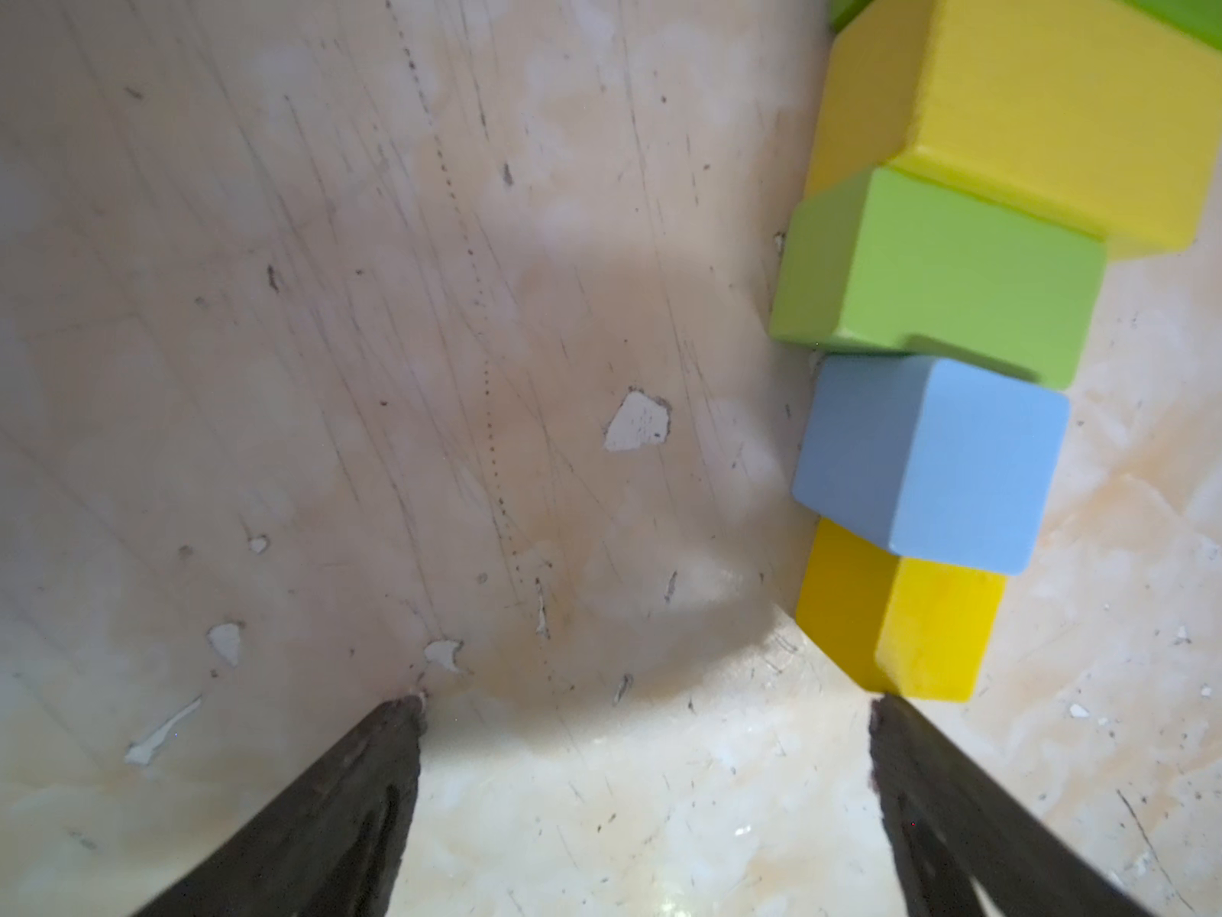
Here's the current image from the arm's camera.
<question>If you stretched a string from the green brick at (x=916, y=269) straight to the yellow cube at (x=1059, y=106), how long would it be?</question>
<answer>Approximately 1.2 inches</answer>
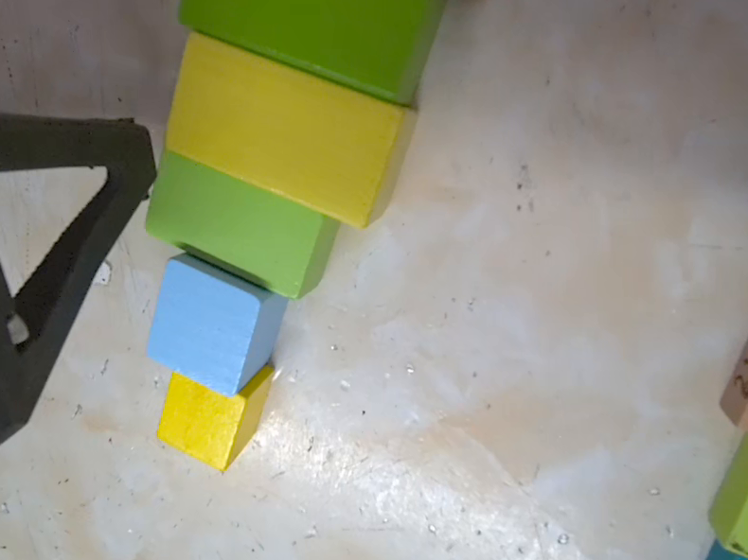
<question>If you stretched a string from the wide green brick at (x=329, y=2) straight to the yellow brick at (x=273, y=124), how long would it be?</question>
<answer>Approximately 1.2 inches</answer>
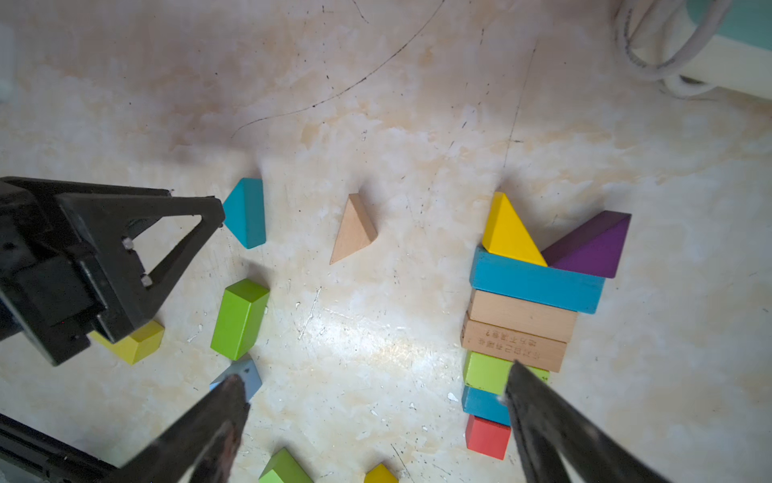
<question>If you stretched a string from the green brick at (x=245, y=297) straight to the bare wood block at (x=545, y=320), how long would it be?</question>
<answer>Approximately 10.0 inches</answer>
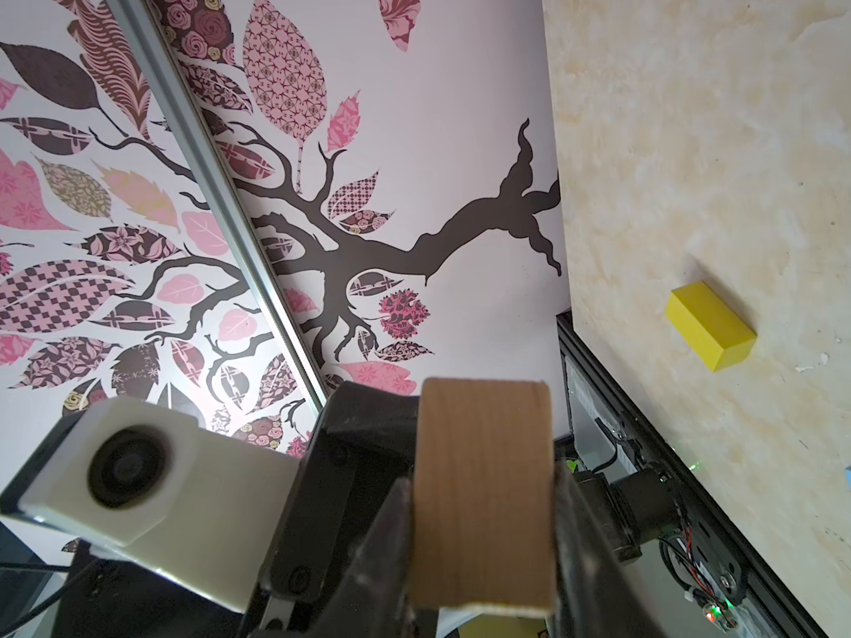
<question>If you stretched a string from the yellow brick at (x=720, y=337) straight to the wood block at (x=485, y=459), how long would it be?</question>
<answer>Approximately 10.9 inches</answer>
